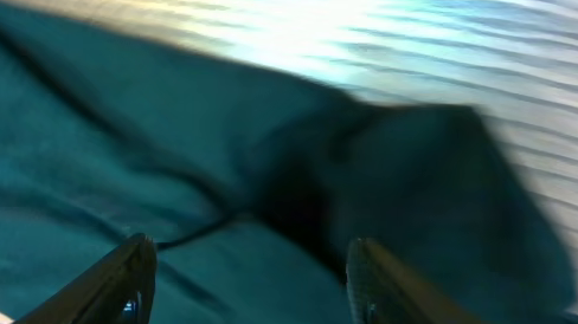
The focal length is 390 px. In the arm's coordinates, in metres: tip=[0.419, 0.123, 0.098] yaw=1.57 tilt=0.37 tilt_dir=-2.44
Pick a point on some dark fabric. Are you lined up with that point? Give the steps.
Dark fabric: at (72, 136)
Going straight down, the gripper lands at: (301, 153)
Offset right in the picture ≈ -0.138 m
Offset up in the picture ≈ 0.001 m
Picture right, in the arm's axes = (cos(yaw), sin(yaw)) = (cos(1.57), sin(1.57)) = (0.001, 1.000)
Picture up, in the arm's axes = (-sin(yaw), cos(yaw)) = (-1.000, 0.001)
Move = offset right · picture right + offset up · picture up = -0.138 · (0.001, 1.000) + 0.001 · (-1.000, 0.001) = (-0.001, -0.138) m
Goal = tip + move = (0.419, 0.123) + (-0.001, -0.138) = (0.418, -0.015) m
Length of the move = √((-0.001)² + (-0.138)²) = 0.138 m
Lined up (within 0.02 m)? 0.138 ≥ 0.02, so no
